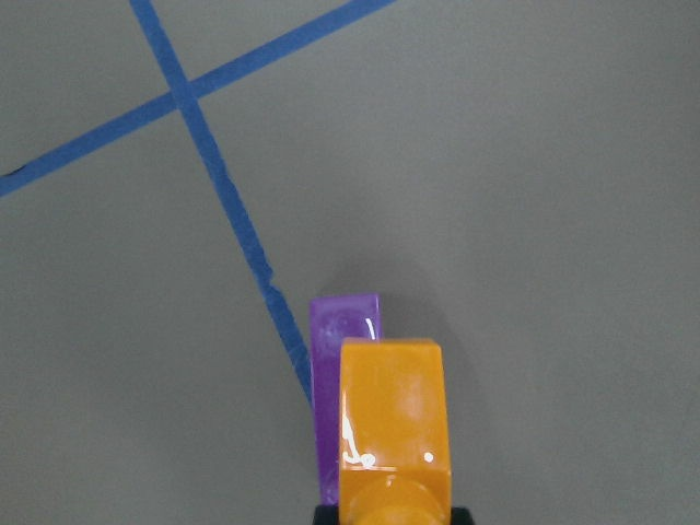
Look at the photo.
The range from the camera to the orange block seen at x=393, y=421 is 5.8 inches.
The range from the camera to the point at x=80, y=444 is 9.9 inches.
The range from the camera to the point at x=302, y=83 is 9.6 inches.
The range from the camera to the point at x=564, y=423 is 9.1 inches.
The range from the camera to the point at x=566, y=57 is 9.2 inches.
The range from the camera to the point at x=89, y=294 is 9.9 inches.
